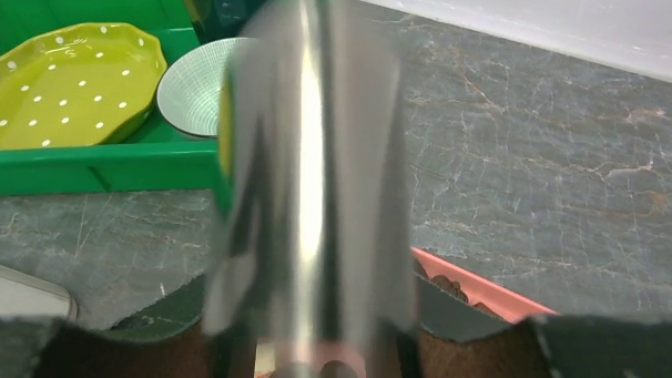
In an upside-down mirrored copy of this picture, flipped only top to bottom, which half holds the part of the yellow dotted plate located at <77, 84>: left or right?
left
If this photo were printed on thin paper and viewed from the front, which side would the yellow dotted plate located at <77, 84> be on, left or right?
left
